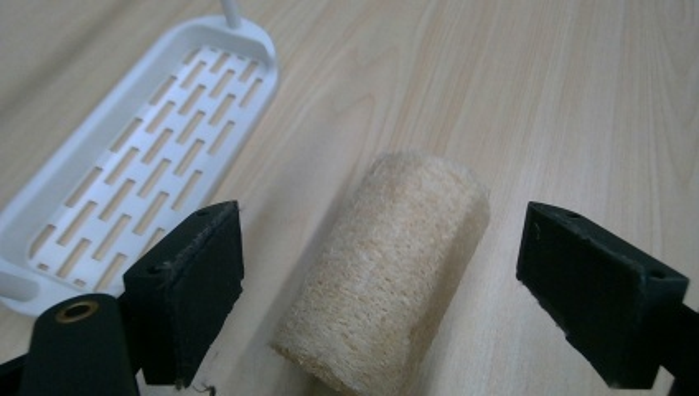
Which is farther away in this picture, the tray located at <132, 174> or the beige loofah roll located at <388, 273>? Use a full sentence. -> Between the beige loofah roll located at <388, 273> and the tray located at <132, 174>, the one that lies farther from the camera is the tray.
what is distance of the spot at pixel <33, 312> to the camera
Use a full sentence. -> The camera is separated from the spot at pixel <33, 312> by 12.8 centimeters.
How far would I have to move to get from the spot at pixel <356, 297> to the beige loofah roll located at <388, 273> in a straight line? Use a full sentence. -> distance from the spot at pixel <356, 297> to the beige loofah roll located at <388, 273> is roughly 1.2 centimeters
